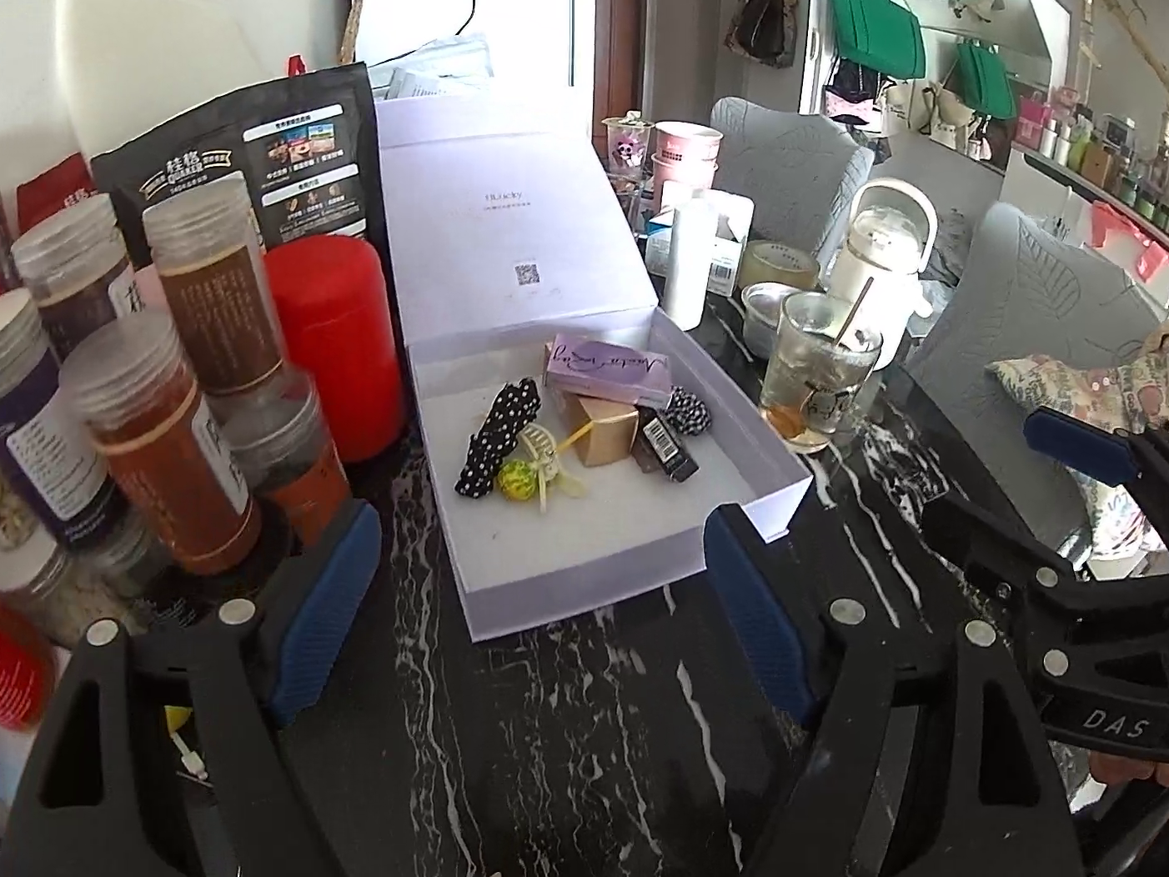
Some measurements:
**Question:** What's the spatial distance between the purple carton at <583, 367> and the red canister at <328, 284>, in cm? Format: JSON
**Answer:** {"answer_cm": 17.9}

